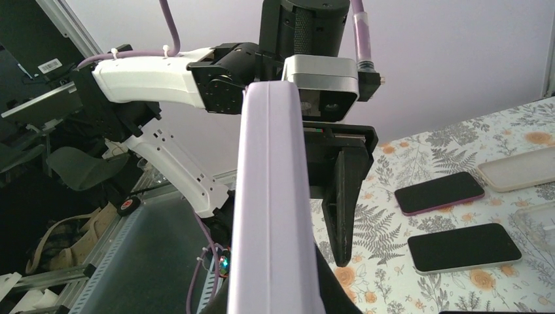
closer one (the surface at [430, 169], the surface at [72, 108]) ... The surface at [430, 169]
the surface at [392, 235] camera range ... 518 mm
depth of the surface at [127, 112] ... 424 mm
deeper object, the surface at [78, 159] vs the surface at [205, 255] ... The surface at [78, 159]
range to the surface at [179, 120] ... 804 mm
